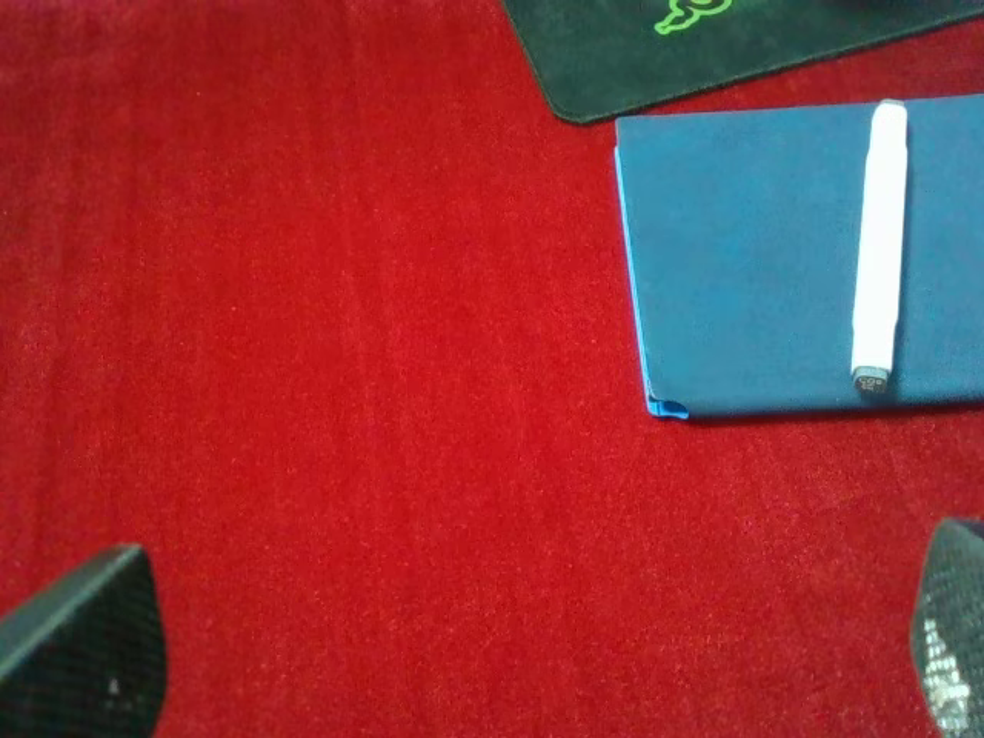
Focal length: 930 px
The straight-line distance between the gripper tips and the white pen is 32.7 centimeters.
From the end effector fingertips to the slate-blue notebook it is 30.5 centimeters.
